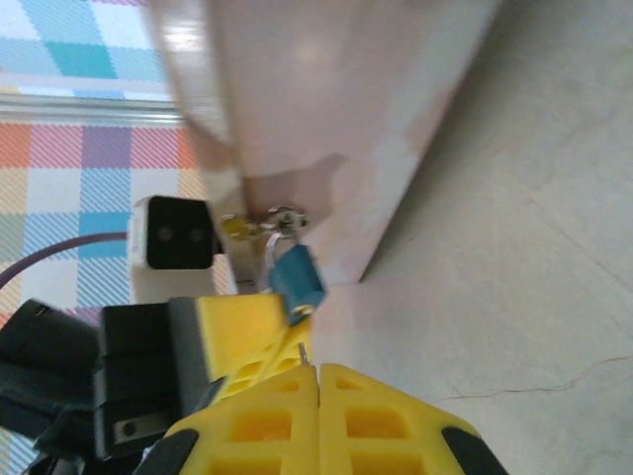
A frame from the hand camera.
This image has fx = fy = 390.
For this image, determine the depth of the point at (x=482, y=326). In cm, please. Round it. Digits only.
16
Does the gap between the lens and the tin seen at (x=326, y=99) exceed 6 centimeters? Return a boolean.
True
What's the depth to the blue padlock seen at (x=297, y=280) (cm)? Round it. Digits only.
15
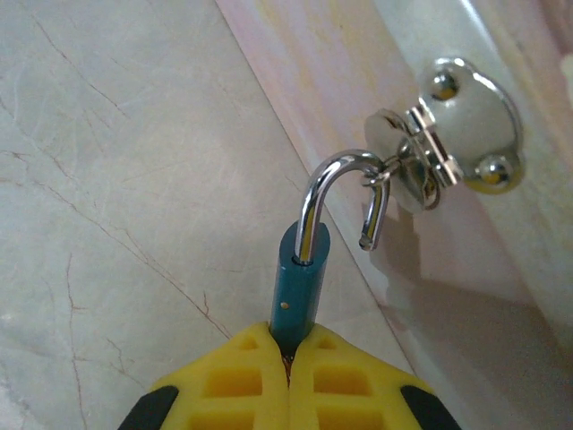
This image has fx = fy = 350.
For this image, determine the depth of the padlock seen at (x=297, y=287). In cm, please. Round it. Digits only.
8
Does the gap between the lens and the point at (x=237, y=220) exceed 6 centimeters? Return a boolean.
True
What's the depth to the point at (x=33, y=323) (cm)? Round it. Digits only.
10
